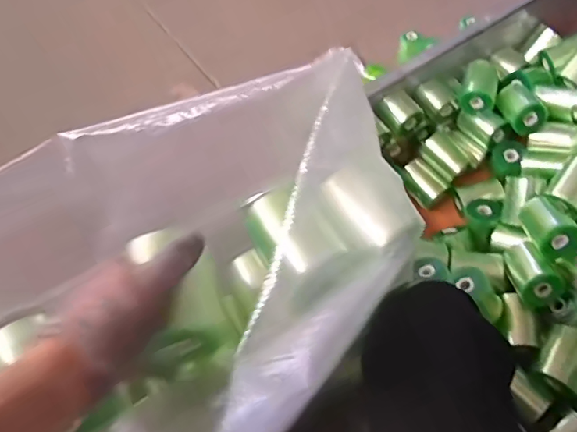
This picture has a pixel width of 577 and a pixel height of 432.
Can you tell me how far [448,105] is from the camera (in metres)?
0.927

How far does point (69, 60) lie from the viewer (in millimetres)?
1399

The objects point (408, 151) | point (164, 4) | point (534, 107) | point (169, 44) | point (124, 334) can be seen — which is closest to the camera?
point (124, 334)

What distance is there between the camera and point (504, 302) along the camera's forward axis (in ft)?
2.494

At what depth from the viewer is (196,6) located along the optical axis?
1.489 meters

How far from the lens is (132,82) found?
1.283 meters

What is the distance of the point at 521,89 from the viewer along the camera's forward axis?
91.2 centimetres

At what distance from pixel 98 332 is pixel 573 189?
2.440 feet

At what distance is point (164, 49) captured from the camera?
4.234ft

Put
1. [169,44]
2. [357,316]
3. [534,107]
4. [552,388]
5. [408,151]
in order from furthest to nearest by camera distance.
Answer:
[169,44], [408,151], [534,107], [552,388], [357,316]

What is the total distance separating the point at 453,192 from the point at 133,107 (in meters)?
0.801

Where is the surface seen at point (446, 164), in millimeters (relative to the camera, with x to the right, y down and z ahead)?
(305, -99, 928)

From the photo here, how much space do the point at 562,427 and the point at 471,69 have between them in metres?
0.625

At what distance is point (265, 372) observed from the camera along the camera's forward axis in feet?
1.012

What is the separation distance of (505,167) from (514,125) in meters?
0.083

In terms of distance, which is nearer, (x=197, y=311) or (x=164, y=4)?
(x=197, y=311)

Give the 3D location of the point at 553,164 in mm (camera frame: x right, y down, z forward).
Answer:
(478, -94, 853)

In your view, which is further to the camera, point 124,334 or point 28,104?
point 28,104

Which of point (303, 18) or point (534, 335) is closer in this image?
point (534, 335)

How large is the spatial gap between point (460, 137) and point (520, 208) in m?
0.214

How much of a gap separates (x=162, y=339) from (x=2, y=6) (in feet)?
5.378

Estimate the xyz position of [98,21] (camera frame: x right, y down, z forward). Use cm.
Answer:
(-51.9, -54.0, 141.6)

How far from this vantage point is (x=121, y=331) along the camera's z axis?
300 mm
